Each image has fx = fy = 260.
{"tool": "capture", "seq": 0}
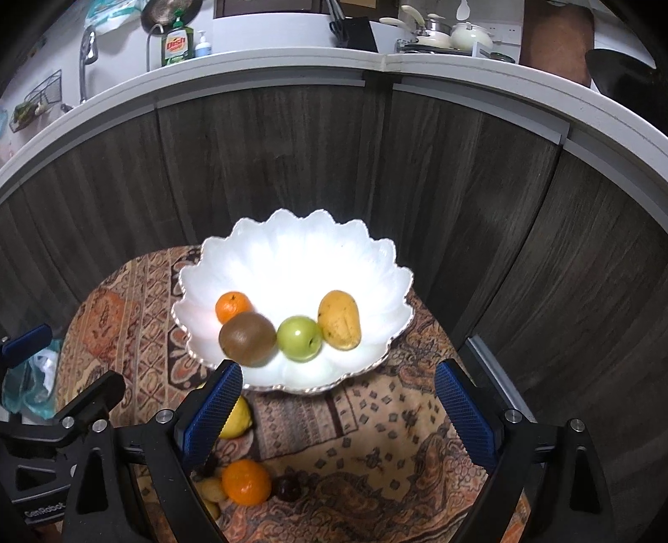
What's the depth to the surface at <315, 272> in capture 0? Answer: About 38.3 centimetres
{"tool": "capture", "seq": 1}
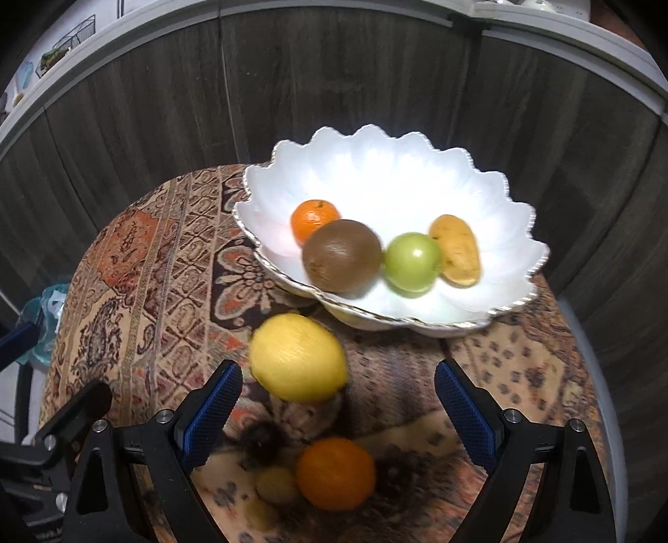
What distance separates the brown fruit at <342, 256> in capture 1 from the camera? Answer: About 17.9 centimetres
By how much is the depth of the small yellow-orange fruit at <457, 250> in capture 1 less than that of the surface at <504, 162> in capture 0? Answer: 4.6 centimetres
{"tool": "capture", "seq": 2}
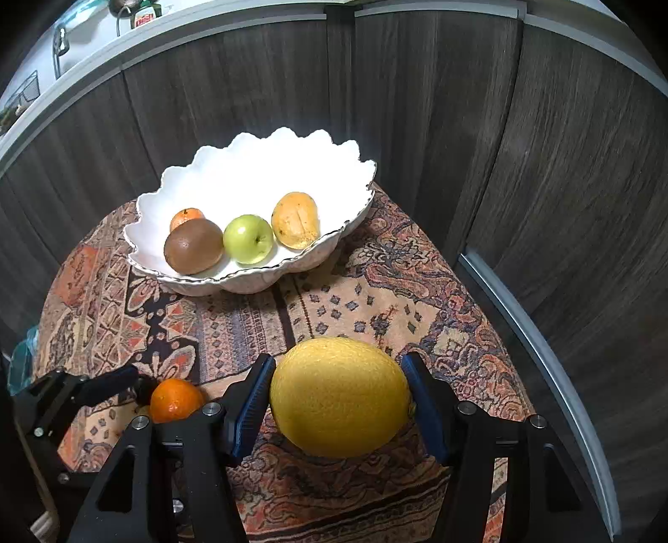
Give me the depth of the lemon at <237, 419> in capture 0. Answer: About 19.9 centimetres
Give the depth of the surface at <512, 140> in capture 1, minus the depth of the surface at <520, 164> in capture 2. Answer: 10.9 centimetres
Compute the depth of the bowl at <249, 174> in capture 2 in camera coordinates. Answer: About 34.6 centimetres
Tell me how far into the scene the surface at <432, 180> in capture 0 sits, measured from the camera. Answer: About 39.7 centimetres
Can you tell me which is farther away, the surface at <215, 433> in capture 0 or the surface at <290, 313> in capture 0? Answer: The surface at <290, 313> in capture 0
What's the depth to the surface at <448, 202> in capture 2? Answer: About 33.6 centimetres
